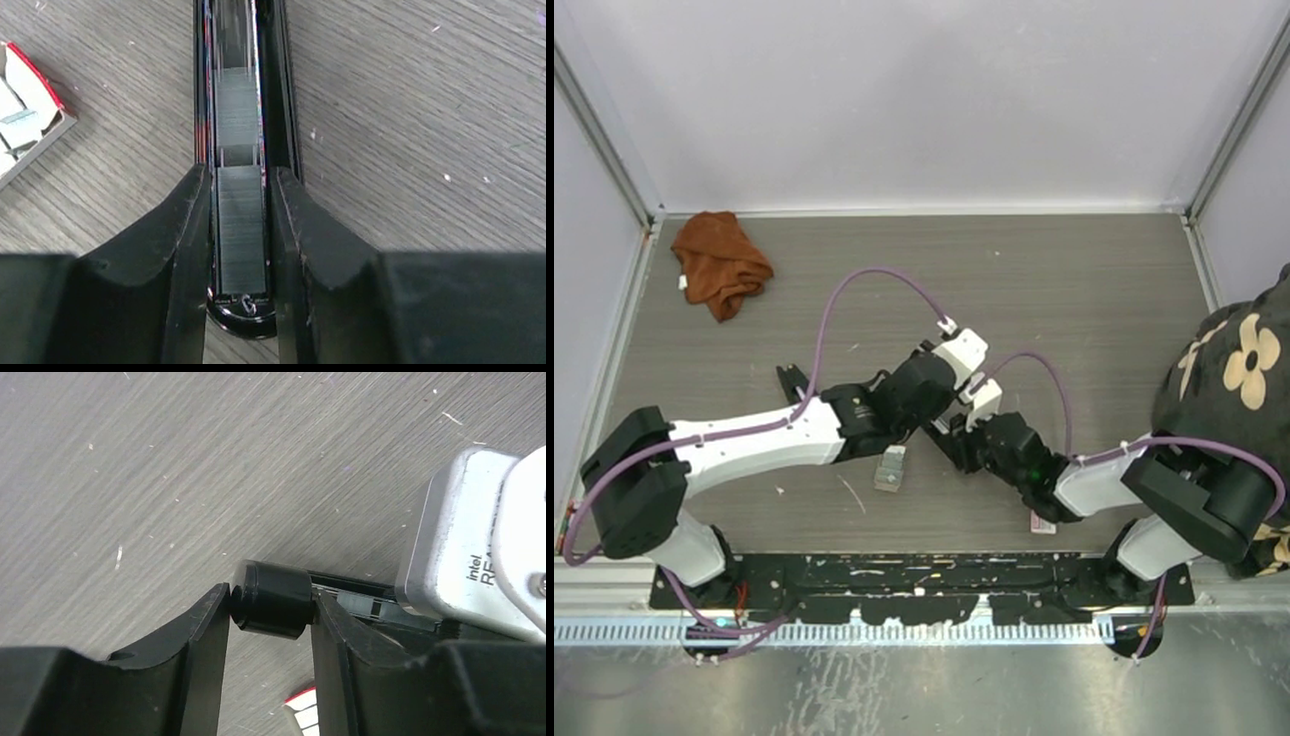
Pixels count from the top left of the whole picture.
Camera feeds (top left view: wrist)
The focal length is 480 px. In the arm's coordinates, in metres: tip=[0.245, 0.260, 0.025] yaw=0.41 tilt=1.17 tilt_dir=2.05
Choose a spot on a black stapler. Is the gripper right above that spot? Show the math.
Black stapler: pixel (238, 0)
Going straight down, the gripper lands at: (241, 173)
Gap right in the image ≈ 0.003 m
Gap up in the image ≈ 0.049 m
Image right, in the arm's axes = (cos(yaw), sin(yaw)) = (cos(0.41), sin(0.41)) = (0.917, 0.399)
Image up, in the arm's axes = (-sin(yaw), cos(yaw)) = (-0.399, 0.917)
Move = gap right * image right + gap up * image up = 0.003 * (0.917, 0.399) + 0.049 * (-0.399, 0.917) = (-0.017, 0.046) m
Target = tip + move = (0.245, 0.260) + (-0.017, 0.046) = (0.228, 0.306) m
Distance to move = sqrt((-0.017)^2 + 0.046^2) = 0.049 m
Lined up (within 0.02 m)? 0.049 >= 0.02, so no
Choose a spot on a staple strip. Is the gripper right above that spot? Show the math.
Staple strip: pixel (240, 227)
Going straight down, the gripper lands at: (241, 173)
Gap right in the image ≈ 0.002 m
Gap up in the image ≈ -0.017 m
Image right, in the arm's axes = (cos(yaw), sin(yaw)) = (cos(0.41), sin(0.41)) = (0.917, 0.399)
Image up, in the arm's axes = (-sin(yaw), cos(yaw)) = (-0.399, 0.917)
Move = gap right * image right + gap up * image up = 0.002 * (0.917, 0.399) + (-0.017) * (-0.399, 0.917) = (0.009, -0.015) m
Target = tip + move = (0.245, 0.260) + (0.009, -0.015) = (0.254, 0.245) m
Distance to move = sqrt(0.009^2 + (-0.015)^2) = 0.017 m
Lined up (within 0.02 m)? 0.017 < 0.02, so yes
